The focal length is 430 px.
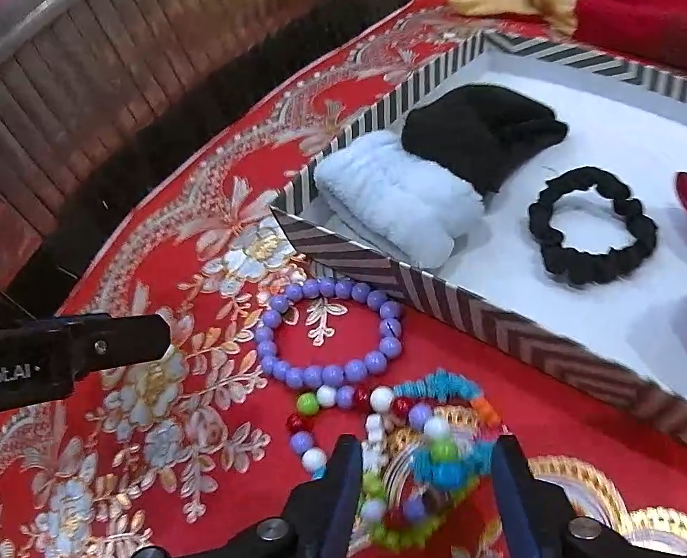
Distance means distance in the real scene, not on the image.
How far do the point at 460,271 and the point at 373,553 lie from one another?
128mm

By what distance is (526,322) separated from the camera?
12.8 centimetres

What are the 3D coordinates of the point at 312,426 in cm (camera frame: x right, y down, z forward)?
(-1.4, 6.1, 17.2)

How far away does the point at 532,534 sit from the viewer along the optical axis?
0.07 metres

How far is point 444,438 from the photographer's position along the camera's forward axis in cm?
13.0

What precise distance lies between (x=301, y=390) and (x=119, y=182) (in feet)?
1.22

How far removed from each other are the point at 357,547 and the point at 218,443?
0.271ft

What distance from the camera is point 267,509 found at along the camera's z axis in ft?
0.51

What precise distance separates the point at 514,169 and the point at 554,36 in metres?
0.23

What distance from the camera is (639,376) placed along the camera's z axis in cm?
10.4

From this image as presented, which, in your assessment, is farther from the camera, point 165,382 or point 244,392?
point 165,382

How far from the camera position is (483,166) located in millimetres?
183

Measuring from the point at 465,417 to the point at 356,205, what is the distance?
0.11m

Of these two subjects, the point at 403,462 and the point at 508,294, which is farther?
the point at 508,294

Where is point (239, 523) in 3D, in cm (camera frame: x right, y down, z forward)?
(-4.8, 10.1, 15.6)

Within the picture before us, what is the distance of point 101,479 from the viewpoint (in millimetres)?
194

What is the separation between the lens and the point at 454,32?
372 mm

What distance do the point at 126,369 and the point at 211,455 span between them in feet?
0.31

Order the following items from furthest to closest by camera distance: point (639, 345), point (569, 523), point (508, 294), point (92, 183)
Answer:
point (92, 183)
point (508, 294)
point (639, 345)
point (569, 523)

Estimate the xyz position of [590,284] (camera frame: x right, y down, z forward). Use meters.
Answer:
(0.108, 0.000, 0.166)

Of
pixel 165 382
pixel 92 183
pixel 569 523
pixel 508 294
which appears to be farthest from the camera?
pixel 92 183

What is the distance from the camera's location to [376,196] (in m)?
0.19

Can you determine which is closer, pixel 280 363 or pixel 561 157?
pixel 280 363
